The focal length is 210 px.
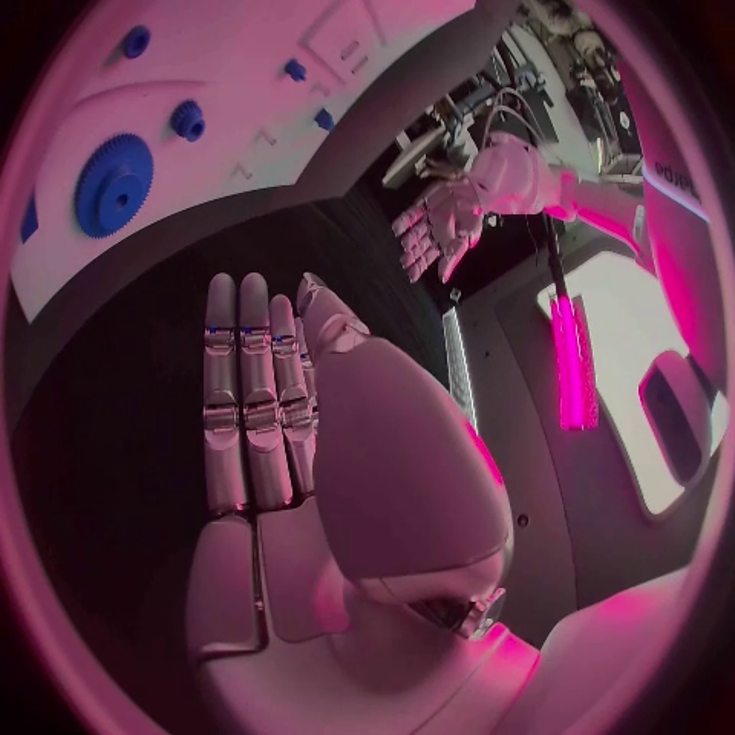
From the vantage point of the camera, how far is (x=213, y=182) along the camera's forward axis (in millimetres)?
149

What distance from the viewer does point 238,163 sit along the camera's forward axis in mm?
158

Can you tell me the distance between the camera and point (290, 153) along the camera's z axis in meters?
0.225

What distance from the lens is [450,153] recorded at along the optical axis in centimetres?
131.8

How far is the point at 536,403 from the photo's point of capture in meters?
1.287

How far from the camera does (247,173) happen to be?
0.185 m

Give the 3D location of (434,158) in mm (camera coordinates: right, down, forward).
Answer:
(672, -1574, 1496)

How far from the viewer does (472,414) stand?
65.26 inches

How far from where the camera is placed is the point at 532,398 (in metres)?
1.333

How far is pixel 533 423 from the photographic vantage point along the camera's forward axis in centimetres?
124.2
